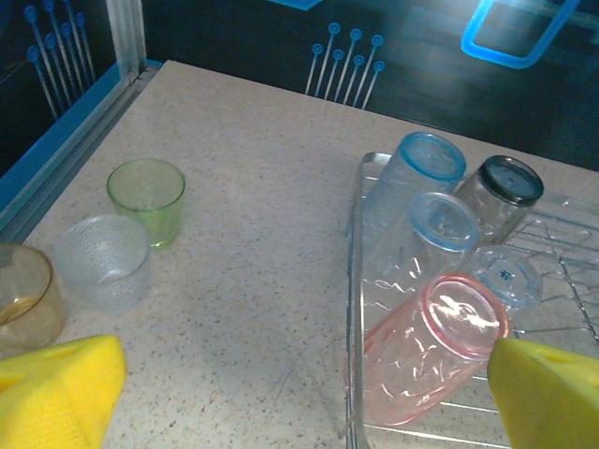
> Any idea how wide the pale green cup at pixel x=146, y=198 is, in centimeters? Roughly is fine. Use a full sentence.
The physical width of the pale green cup at pixel x=146, y=198 comes out to 8 centimeters.
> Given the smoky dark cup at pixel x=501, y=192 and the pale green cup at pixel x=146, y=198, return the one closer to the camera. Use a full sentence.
Of the pale green cup at pixel x=146, y=198 and the smoky dark cup at pixel x=501, y=192, the one nearer the lens is the smoky dark cup.
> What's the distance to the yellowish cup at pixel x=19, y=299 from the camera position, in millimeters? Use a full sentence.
The z-distance from the camera to the yellowish cup at pixel x=19, y=299 is 328 millimeters.
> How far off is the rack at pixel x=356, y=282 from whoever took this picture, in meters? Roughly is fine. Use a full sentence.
From the lens, the rack at pixel x=356, y=282 is about 0.30 meters away.
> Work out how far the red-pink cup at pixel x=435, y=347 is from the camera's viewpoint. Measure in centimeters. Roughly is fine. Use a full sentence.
The z-distance from the camera to the red-pink cup at pixel x=435, y=347 is 23 centimeters.
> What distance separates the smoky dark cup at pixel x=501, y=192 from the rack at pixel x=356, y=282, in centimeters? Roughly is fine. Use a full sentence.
The vector from the smoky dark cup at pixel x=501, y=192 to the rack at pixel x=356, y=282 has a length of 16 centimeters.
